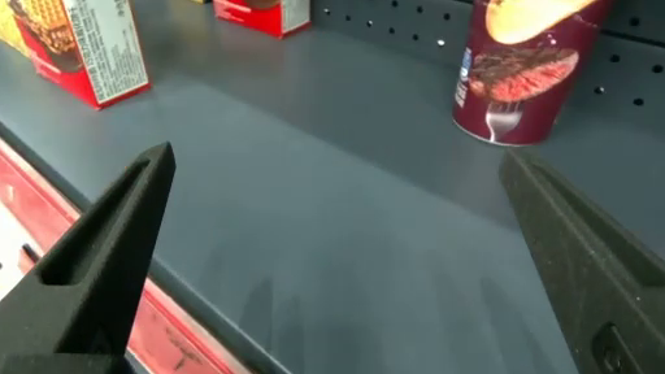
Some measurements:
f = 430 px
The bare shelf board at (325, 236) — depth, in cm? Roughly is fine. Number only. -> 22
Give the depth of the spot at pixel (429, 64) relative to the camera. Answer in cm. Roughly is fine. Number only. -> 37
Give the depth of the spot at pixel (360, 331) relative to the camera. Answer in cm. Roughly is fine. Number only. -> 19
